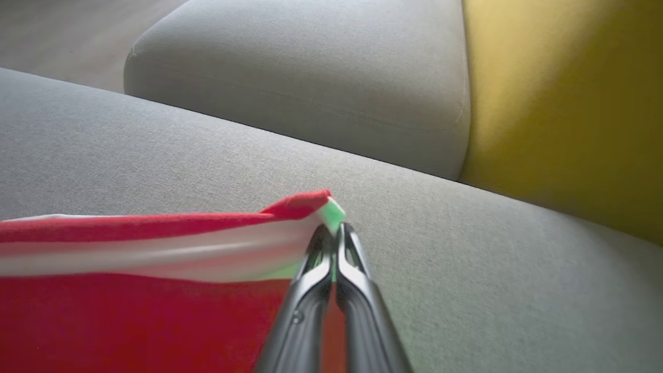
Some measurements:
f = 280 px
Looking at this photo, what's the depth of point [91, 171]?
Approx. 24.1 cm
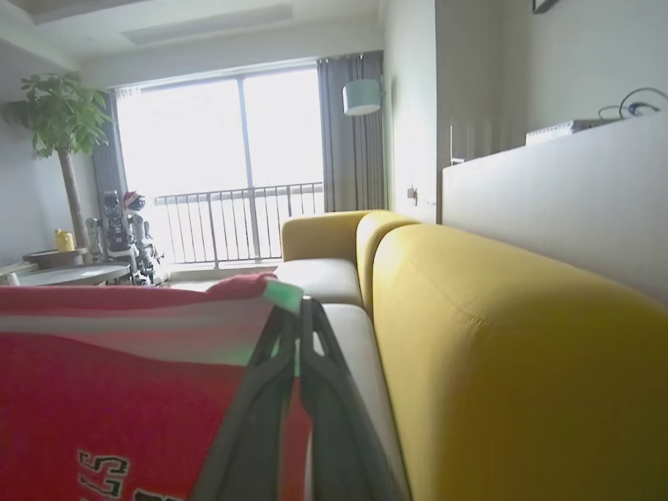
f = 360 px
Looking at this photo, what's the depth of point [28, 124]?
Approx. 276.6 cm
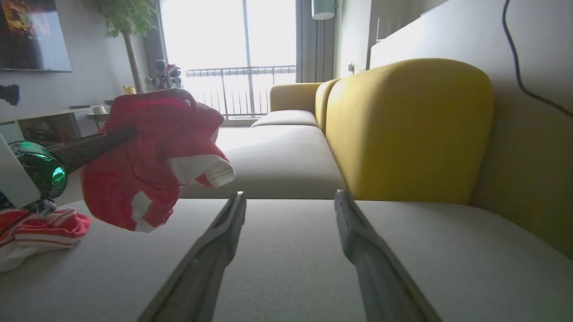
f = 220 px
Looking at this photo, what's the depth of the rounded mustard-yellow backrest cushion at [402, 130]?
Approx. 54.5 cm
